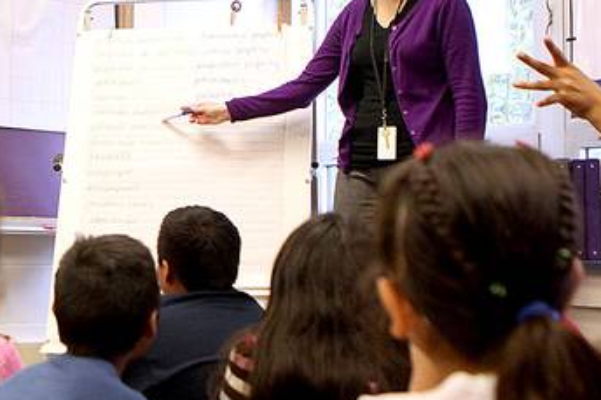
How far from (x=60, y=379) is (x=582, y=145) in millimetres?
2207

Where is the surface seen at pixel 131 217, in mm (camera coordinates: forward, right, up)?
(3219, -539, -56)

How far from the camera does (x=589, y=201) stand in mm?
3138

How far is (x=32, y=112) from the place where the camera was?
12.9 feet

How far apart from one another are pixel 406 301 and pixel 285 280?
0.85 meters

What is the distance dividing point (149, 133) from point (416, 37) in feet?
3.08

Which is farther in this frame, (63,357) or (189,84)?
(189,84)

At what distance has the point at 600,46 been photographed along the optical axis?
129 inches

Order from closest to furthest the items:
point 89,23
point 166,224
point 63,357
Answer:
point 63,357, point 166,224, point 89,23

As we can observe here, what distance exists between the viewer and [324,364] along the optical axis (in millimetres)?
1694

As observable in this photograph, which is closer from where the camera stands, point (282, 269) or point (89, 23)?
point (282, 269)

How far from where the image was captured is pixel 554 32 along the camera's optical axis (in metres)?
3.43

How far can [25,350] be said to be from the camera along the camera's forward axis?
154 inches

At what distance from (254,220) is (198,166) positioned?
253 millimetres

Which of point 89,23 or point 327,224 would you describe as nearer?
point 327,224

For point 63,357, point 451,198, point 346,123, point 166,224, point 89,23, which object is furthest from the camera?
point 89,23

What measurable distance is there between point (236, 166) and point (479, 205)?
93.2 inches

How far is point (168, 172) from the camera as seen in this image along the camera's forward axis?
3240mm

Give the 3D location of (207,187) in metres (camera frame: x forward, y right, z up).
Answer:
(3.22, -0.30, 0.04)

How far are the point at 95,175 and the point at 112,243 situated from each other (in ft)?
5.19

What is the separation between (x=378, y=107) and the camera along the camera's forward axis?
3.00 metres

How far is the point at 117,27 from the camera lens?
4.10 metres

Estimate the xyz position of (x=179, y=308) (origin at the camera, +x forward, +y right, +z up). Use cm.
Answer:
(220, -27, -24)
